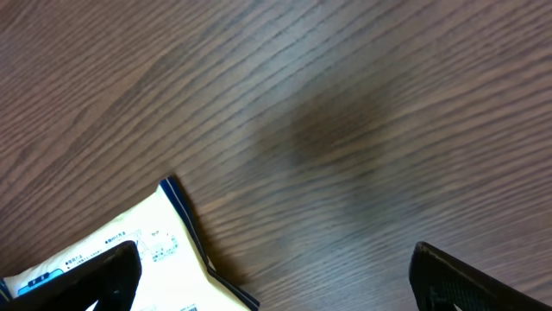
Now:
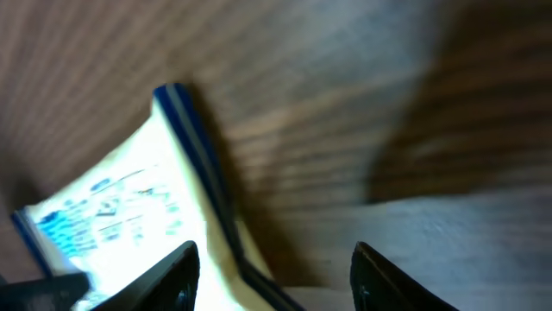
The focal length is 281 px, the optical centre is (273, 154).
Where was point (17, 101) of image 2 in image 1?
[19, 214]
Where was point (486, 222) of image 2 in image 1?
[297, 237]
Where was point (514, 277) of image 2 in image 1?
[313, 258]
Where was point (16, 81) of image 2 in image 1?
[24, 201]
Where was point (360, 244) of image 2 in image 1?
on the gripper
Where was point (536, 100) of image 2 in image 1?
[296, 191]
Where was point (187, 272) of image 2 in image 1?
on the gripper
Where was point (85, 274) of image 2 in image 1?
out of view
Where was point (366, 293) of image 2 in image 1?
on the gripper
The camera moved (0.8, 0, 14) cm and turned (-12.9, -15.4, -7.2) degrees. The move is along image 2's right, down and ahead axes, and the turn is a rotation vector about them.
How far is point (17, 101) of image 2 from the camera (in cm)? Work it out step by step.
Match in image 1: (19, 214)
Lens distortion: small
Corrected for the turn = (19, 214) rotated by (12.9, 15.4, 7.2) degrees = (132, 123)
Disparity in x = 132 - 17 = 115 px
Pixels from centre = 132 - 273 = -141 px
Depth = (focal length * move right - pixels from centre * move ahead) / disparity = (281 * 0.8 - (-141) * 14) / 115 = (224.8 - (-1974)) / 115 = 2198.8 / 115 = 19.1 cm
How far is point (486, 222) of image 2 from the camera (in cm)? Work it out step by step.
Match in image 1: (297, 237)
Lens distortion: small
Corrected for the turn = (297, 237) rotated by (12.9, 15.4, 7.2) degrees = (367, 181)
Disparity in x = 367 - 486 = -119 px
Pixels from centre = 367 - 273 = 94 px
Depth = (focal length * move right - pixels from centre * move ahead) / disparity = (281 * 0.8 - 94 * 14) / (-119) = (224.8 - 1316) / (-119) = -1091.2 / (-119) = 9.2 cm
